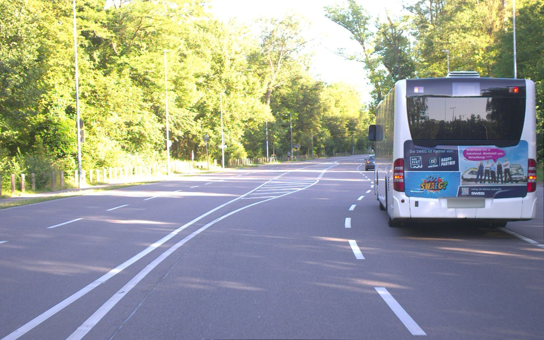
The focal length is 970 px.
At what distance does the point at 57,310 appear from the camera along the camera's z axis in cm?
962

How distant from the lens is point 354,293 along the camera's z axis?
35.7ft

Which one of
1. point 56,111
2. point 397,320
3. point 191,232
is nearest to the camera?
point 397,320

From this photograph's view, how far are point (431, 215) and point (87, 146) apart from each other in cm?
4083

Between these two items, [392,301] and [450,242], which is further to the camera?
[450,242]

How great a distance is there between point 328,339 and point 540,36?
7114 centimetres

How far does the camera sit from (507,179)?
16.3 m

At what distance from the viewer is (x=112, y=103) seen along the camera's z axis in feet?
224

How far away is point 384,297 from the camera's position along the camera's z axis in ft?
34.9

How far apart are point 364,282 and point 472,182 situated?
16.8ft

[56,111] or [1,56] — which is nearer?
[1,56]

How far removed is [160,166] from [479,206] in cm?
6049

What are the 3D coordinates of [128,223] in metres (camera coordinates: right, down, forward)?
(-3.13, 1.25, 21.53)

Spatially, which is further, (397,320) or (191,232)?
(191,232)

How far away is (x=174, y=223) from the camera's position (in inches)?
852

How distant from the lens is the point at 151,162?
72550 millimetres

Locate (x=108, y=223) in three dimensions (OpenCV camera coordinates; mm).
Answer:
(-3568, 1249, 21500)

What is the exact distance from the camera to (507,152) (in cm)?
1632

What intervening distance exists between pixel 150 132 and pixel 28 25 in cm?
3893

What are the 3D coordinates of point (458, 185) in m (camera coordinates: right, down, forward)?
(3.18, 0.31, 16.40)

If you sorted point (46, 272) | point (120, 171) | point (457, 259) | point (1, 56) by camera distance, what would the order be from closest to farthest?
point (46, 272)
point (457, 259)
point (1, 56)
point (120, 171)

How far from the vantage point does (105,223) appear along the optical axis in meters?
21.4

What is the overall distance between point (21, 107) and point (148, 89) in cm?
3149
